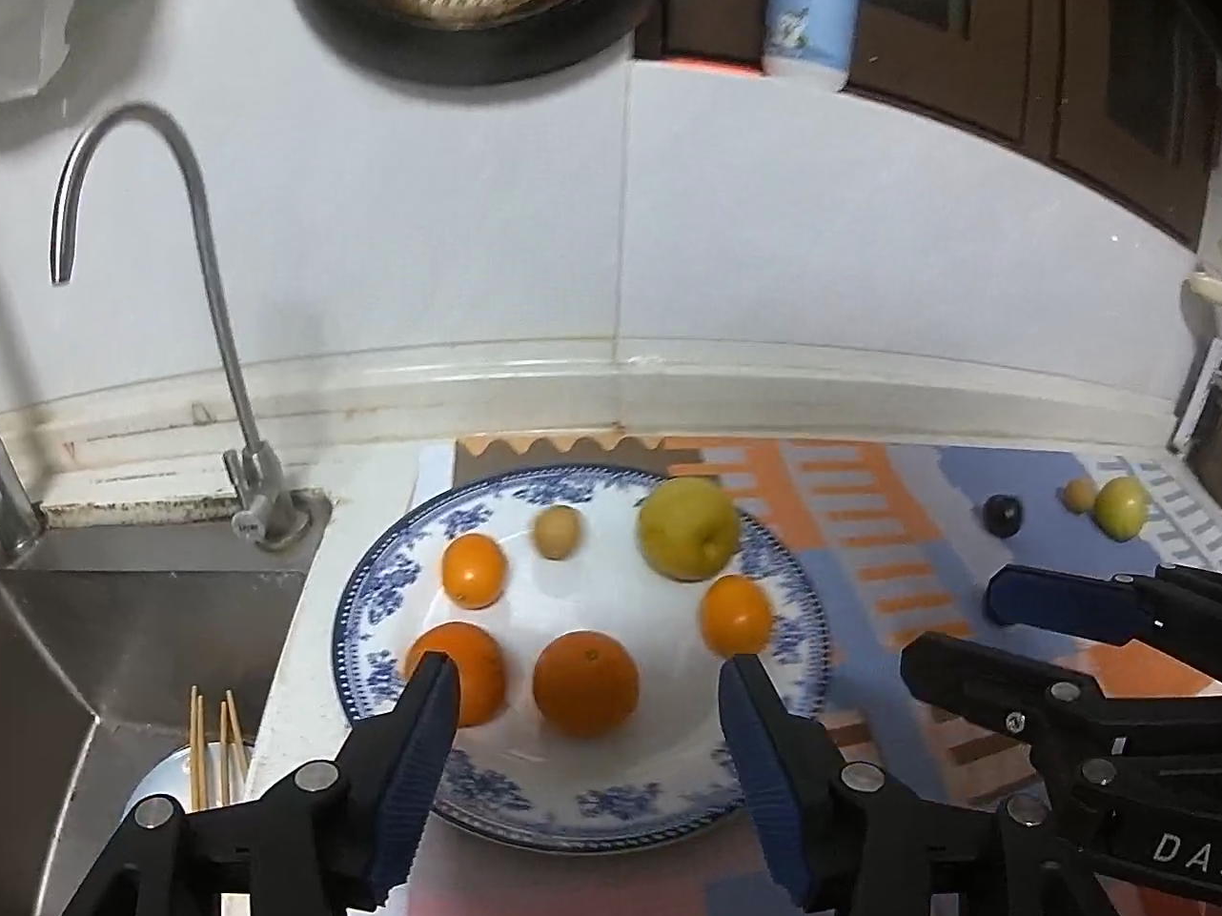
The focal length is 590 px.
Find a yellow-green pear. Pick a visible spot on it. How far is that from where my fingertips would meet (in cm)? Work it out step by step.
Where the fingertips would meet: pixel (588, 668), depth ≈ 13.1 cm
Yellow-green pear: pixel (688, 527), depth ≈ 26.3 cm
Forward = object depth - fingertip depth = 26.3 - 13.1 = 13.2 cm
Right of the fingertips ≈ 4.5 cm
Down from the fingertips ≈ -3.0 cm
Total distance = √(forward² + right² + down²) = √(13.2² + 4.5² + (-3.0)²) = 14.3 cm
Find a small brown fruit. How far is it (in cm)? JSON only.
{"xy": [557, 530], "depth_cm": 28.5}
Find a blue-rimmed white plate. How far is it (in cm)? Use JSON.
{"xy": [596, 806], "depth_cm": 18.6}
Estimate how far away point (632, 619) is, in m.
0.266
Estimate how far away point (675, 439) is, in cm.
38.1
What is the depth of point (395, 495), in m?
0.342
